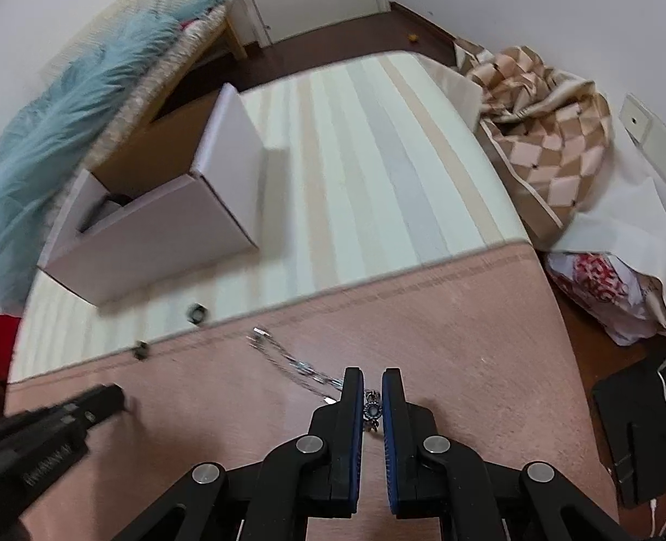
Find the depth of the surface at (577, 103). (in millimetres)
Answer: about 460 millimetres
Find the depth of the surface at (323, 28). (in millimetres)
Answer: about 1885 millimetres
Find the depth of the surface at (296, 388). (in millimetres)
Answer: about 161 millimetres
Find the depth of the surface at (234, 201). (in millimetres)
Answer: about 202 millimetres
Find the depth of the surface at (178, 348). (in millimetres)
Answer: about 198 millimetres
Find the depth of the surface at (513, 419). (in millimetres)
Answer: about 121 millimetres
